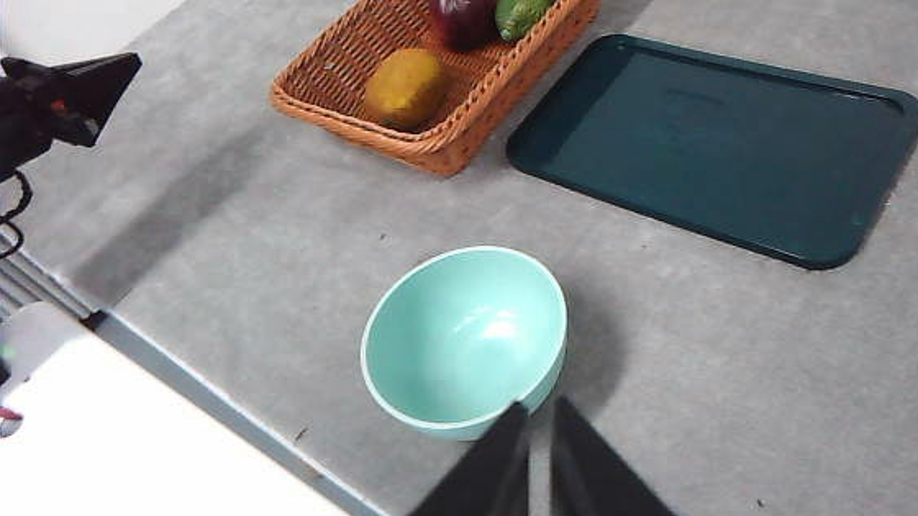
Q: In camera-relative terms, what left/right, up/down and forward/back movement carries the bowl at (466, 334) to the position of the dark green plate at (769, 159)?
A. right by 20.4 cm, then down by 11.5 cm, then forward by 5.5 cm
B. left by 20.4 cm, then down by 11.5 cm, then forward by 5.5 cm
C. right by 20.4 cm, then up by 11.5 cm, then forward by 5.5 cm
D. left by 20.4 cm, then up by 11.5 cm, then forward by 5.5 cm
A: C. right by 20.4 cm, then up by 11.5 cm, then forward by 5.5 cm
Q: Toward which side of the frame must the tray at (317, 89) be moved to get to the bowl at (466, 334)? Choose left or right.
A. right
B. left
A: A. right
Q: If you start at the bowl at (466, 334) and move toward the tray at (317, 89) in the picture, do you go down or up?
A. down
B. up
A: B. up
